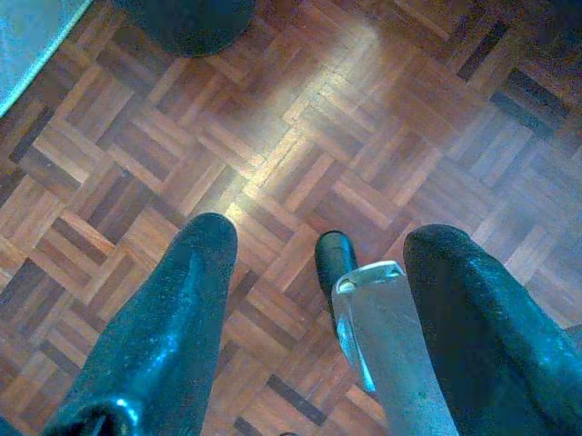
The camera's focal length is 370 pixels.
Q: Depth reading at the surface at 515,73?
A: 65.5 cm
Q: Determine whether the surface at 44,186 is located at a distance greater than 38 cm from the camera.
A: yes
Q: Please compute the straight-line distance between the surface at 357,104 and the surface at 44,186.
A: 60.2 cm
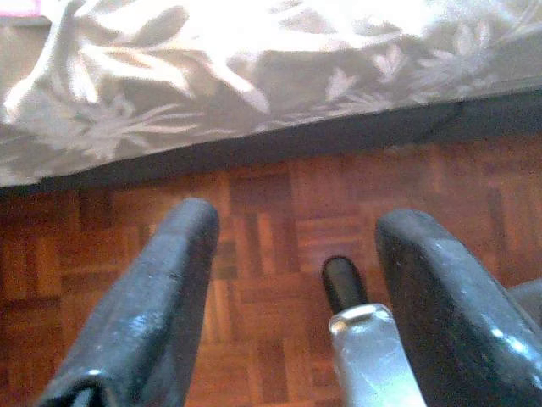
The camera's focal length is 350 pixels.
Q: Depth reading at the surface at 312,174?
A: 71.8 cm
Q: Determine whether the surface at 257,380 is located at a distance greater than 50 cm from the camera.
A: yes
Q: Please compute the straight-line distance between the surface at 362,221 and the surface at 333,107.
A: 36.8 cm
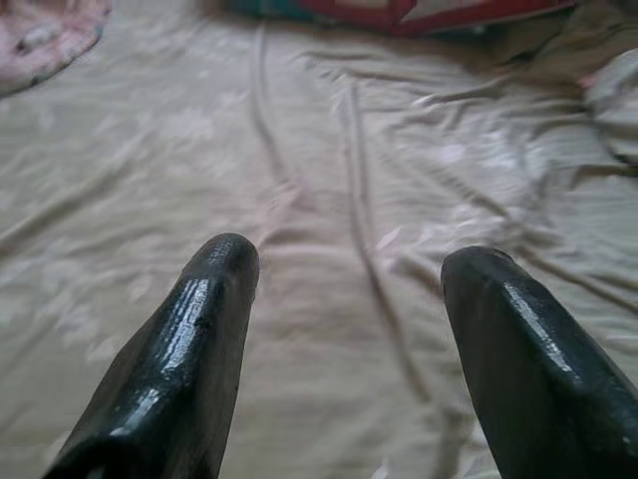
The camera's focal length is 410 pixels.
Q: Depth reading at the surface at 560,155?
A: 59.3 cm
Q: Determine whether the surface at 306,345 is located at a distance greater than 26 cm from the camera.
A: yes
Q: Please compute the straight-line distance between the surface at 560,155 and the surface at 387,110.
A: 27.0 cm
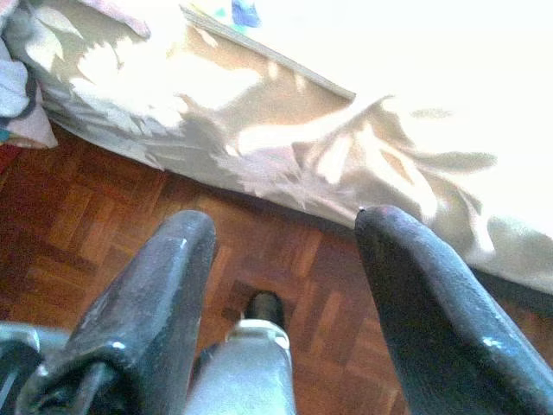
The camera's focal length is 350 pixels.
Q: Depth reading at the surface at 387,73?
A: 24.8 cm
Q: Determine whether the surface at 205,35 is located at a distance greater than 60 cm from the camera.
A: no
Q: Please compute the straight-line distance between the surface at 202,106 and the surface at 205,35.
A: 5.3 cm
